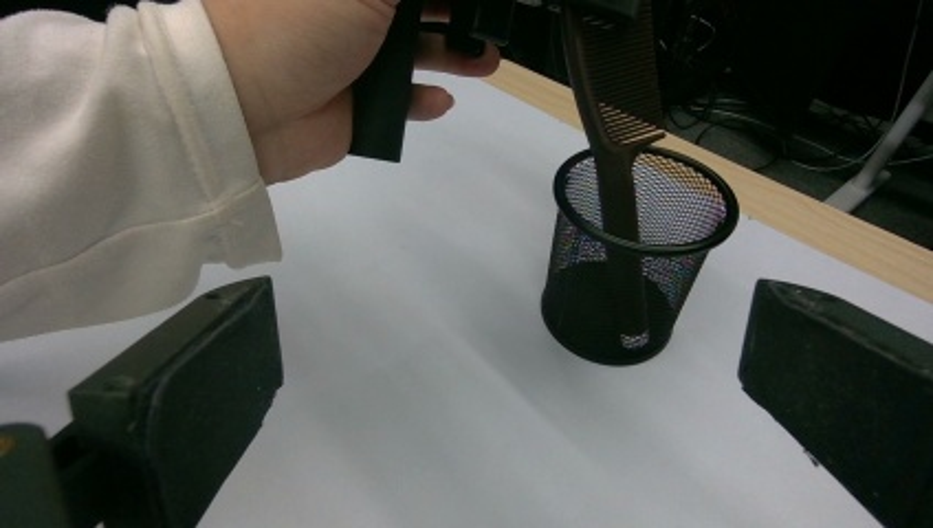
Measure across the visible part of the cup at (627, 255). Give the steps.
True size ≈ 7.4 cm
Edge pixels: (552, 247), (700, 264)
Apparent size = sqrt((700 - 552)^2 + (264 - 247)^2) = 149 px
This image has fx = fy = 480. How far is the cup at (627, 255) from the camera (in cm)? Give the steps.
Distance = focal length * true size / apparent size = 480 * 7.4 / 149 = 23.8 cm
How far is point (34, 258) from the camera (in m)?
0.147
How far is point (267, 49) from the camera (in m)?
0.154
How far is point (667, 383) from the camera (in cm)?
27.4
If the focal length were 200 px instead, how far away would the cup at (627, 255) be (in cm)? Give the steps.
Distance = focal length * true size / apparent size = 200 * 7.4 / 149 = 9.9 cm
